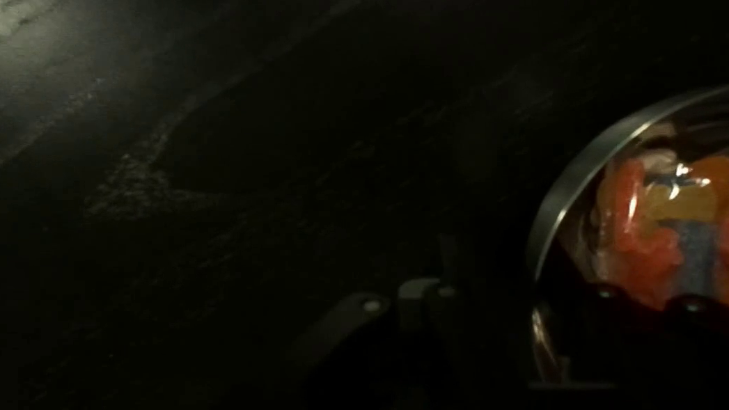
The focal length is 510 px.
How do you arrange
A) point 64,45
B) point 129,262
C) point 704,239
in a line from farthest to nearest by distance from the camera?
1. point 129,262
2. point 64,45
3. point 704,239

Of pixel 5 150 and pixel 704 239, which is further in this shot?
pixel 5 150

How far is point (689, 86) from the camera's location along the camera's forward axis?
183 millimetres

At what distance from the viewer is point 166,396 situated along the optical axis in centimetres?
21.2

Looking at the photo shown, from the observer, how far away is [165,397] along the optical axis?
21.2cm

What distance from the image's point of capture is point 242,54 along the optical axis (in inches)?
6.99

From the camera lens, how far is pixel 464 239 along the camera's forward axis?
0.20 metres

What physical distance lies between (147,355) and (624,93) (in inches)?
8.22

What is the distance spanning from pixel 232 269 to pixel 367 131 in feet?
0.24

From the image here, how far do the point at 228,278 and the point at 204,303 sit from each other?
1.4 cm

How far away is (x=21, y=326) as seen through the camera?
204 millimetres

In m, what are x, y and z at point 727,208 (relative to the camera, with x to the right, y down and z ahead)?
(0.114, 0.001, 0.154)

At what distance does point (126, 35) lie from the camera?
0.17m

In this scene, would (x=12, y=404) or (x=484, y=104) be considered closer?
(x=484, y=104)

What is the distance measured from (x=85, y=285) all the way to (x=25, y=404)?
6.1cm

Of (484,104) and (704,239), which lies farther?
(484,104)

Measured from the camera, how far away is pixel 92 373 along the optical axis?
0.21m

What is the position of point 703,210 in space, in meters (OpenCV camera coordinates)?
(0.107, 0.002, 0.155)

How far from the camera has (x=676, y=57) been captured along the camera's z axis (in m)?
0.18

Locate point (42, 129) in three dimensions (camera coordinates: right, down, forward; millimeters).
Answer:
(-110, -26, 184)

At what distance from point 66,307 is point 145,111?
0.08 m

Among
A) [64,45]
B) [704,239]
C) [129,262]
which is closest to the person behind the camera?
[704,239]

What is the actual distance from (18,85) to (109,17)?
3.9 cm
